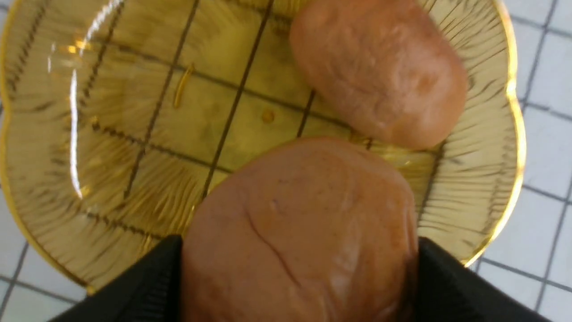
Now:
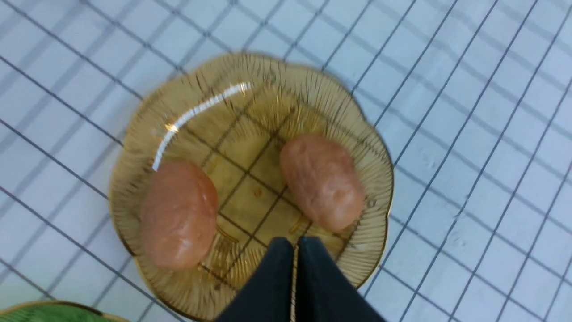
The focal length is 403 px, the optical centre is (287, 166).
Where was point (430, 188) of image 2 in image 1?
[550, 30]
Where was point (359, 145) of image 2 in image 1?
out of view
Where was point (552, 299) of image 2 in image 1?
out of view
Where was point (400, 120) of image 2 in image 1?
out of view
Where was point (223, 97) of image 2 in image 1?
out of view
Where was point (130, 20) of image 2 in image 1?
out of view
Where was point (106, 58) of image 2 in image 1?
out of view
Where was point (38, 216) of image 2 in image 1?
out of view
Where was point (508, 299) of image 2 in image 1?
out of view
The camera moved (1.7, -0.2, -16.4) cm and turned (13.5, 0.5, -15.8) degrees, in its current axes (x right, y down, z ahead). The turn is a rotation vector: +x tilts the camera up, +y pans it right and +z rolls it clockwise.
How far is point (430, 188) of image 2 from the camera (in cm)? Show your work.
Same point in image 1: (550, 30)
Lens distortion: small
Without the rotation = (550, 30) rotated by (-13.5, -0.5, 15.8) degrees = (551, 201)
Disparity in x = 551 - 430 = 121 px
Pixels from centre = 551 - 287 = 264 px
Depth = (focal length * move right - pixels from centre * move ahead) / disparity = (403 * 1.7 - 264 * (-16.4)) / 121 = (685.1 - (-4329.6)) / 121 = 5014.7 / 121 = 41.4 cm
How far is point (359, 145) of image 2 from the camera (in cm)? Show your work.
Same point in image 1: out of view, so can't triangulate
Depth ~ 40.0 cm
